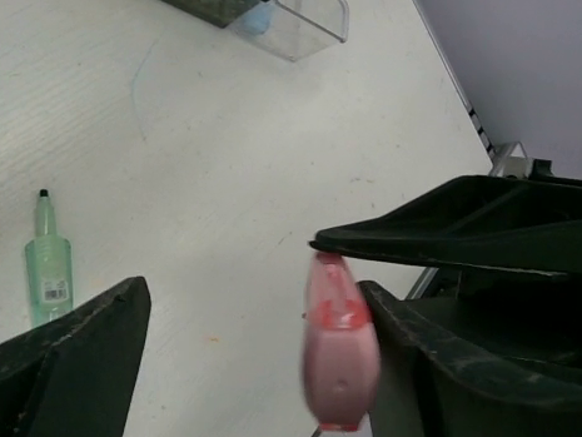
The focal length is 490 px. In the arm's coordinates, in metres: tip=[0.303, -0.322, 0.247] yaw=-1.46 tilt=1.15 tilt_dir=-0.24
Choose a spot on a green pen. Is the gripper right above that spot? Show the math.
Green pen: pixel (46, 249)
Going straight down, the gripper lands at: (249, 290)
Offset right in the picture ≈ -0.012 m
Offset up in the picture ≈ 0.030 m
Picture right, in the arm's axes = (cos(yaw), sin(yaw)) = (cos(-1.46), sin(-1.46)) = (0.111, -0.994)
Picture up, in the arm's axes = (-sin(yaw), cos(yaw)) = (0.994, 0.111)
Move = offset right * picture right + offset up * picture up = -0.012 * (0.111, -0.994) + 0.030 * (0.994, 0.111) = (0.028, 0.015) m
Goal = tip + move = (0.303, -0.322) + (0.028, 0.015) = (0.331, -0.307) m
Length of the move = sqrt(0.028^2 + 0.015^2) = 0.032 m
Lined up (within 0.02 m)? 0.032 >= 0.02, so no
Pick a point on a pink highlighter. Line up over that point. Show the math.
Pink highlighter: pixel (342, 348)
Going straight down, the gripper lands at: (249, 290)
Offset right in the picture ≈ -0.019 m (measured parallel to the ground, though from here the point appears right of the landing spot)
Offset up in the picture ≈ -0.012 m
Picture right, in the arm's axes = (cos(yaw), sin(yaw)) = (cos(-1.46), sin(-1.46)) = (0.111, -0.994)
Picture up, in the arm's axes = (-sin(yaw), cos(yaw)) = (0.994, 0.111)
Move = offset right * picture right + offset up * picture up = -0.019 * (0.111, -0.994) + (-0.012) * (0.994, 0.111) = (-0.014, 0.018) m
Goal = tip + move = (0.303, -0.322) + (-0.014, 0.018) = (0.289, -0.304) m
Length of the move = sqrt((-0.014)^2 + 0.018^2) = 0.023 m
Already lined up (within 0.02 m)? 0.023 >= 0.02, so no
